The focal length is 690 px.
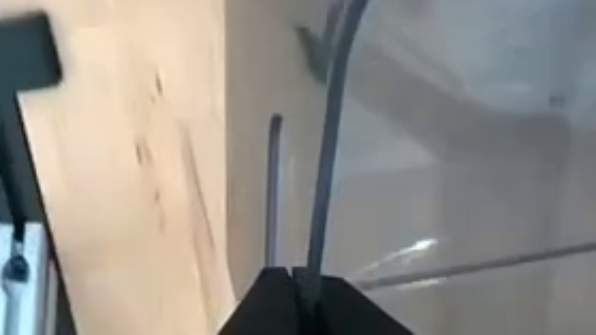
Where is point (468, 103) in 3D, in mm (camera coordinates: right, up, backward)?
(60, 23, -252)

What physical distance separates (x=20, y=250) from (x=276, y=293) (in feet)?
0.661

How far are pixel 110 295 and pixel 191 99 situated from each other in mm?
95

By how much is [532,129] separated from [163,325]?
16.7 cm

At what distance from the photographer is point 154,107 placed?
24.7cm

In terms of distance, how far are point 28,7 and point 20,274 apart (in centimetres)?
10.4

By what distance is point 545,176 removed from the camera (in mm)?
274

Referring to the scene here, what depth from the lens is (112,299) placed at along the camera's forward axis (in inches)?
11.14

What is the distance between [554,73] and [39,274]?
0.208 metres

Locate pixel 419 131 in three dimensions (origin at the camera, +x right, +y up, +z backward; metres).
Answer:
(0.042, 0.013, -0.248)

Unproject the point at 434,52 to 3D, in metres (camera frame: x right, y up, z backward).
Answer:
(0.046, 0.039, -0.239)

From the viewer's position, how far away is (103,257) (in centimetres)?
27.4

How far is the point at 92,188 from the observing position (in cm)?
26.0

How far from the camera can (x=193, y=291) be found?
28.2 centimetres

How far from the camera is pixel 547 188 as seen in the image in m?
0.276

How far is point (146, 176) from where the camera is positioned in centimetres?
25.9

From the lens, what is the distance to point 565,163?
274mm
